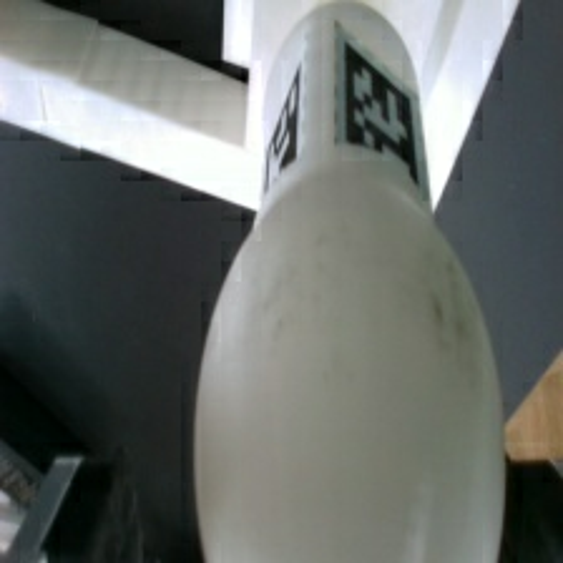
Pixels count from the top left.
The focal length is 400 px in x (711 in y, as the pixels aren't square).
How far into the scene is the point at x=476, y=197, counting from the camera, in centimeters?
About 23.2 cm.
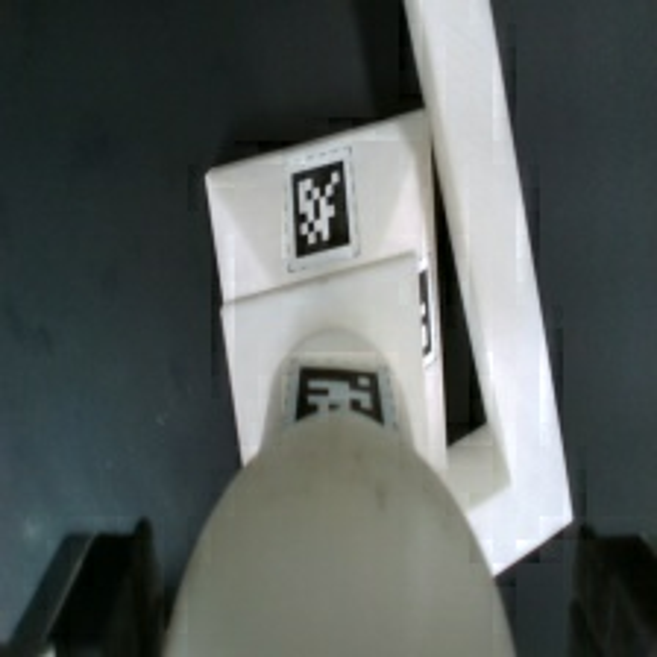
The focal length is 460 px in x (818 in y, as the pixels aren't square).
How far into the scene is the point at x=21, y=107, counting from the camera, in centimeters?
About 18.1 cm.
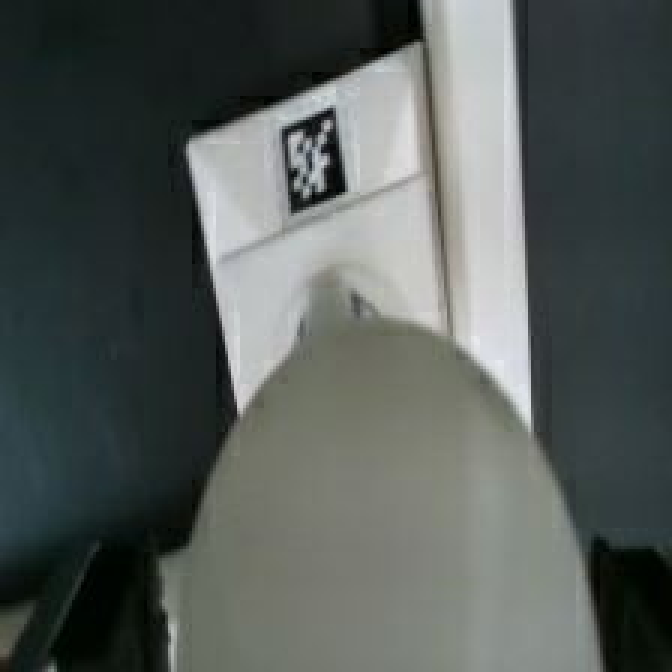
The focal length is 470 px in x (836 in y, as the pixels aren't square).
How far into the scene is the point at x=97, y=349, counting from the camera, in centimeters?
About 18.7 cm.
